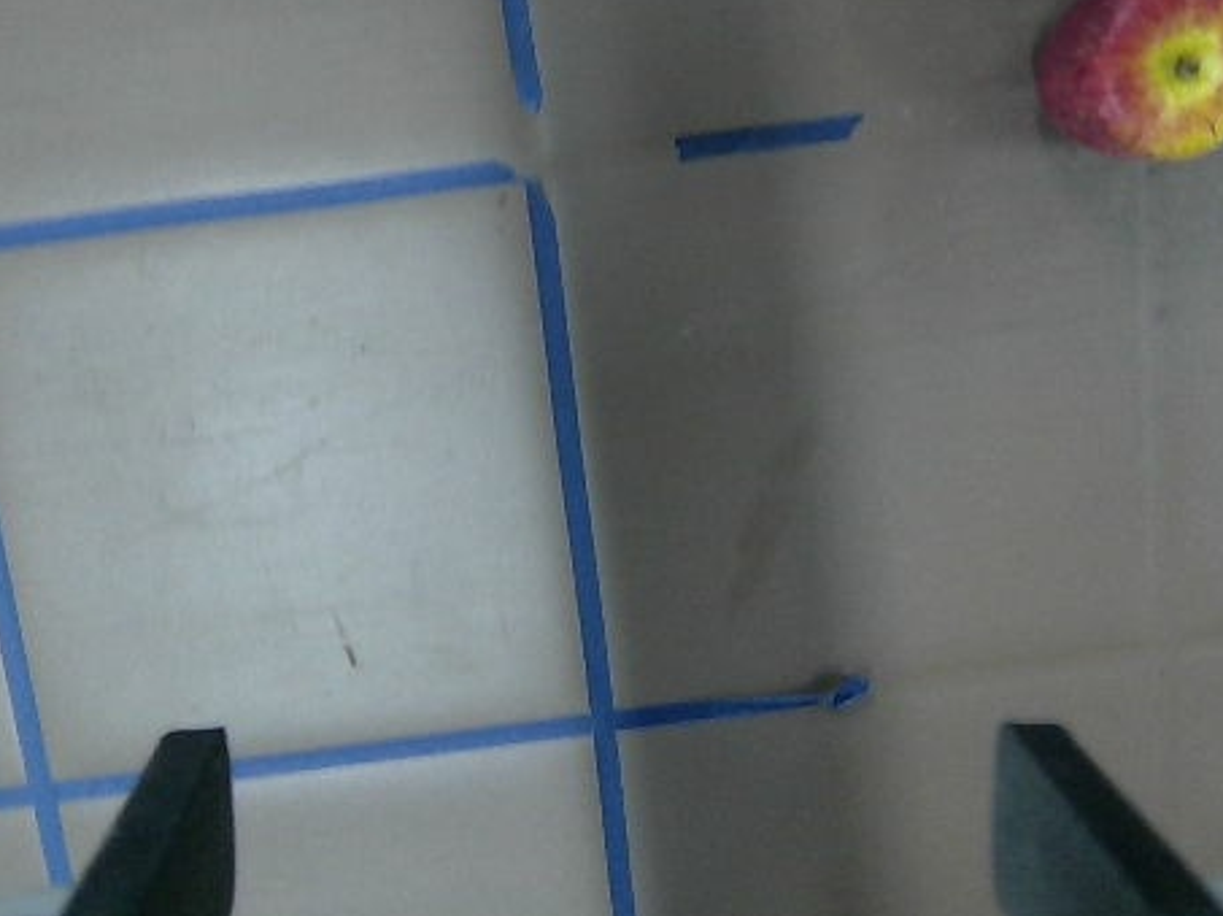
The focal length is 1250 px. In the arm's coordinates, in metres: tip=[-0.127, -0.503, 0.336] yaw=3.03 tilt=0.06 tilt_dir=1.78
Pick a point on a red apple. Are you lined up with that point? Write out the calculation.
Red apple: pixel (1154, 63)
Spot straight below the gripper: (537, 296)
Gap right in the picture ≈ 0.213 m
Gap up in the picture ≈ 0.088 m
Picture right, in the arm's axes = (cos(yaw), sin(yaw)) = (cos(3.03), sin(3.03)) = (-0.994, 0.111)
Picture up, in the arm's axes = (-sin(yaw), cos(yaw)) = (-0.111, -0.994)
Move = gap right × picture right + gap up × picture up = 0.213 × (-0.994, 0.111) + 0.088 × (-0.111, -0.994) = (-0.221, -0.064) m
Target = tip + move = (-0.127, -0.503) + (-0.221, -0.064) = (-0.348, -0.567) m
Length of the move = √((-0.221)² + (-0.064)²) = 0.230 m
Lined up (within 0.02 m)? 0.230 ≥ 0.02, so no
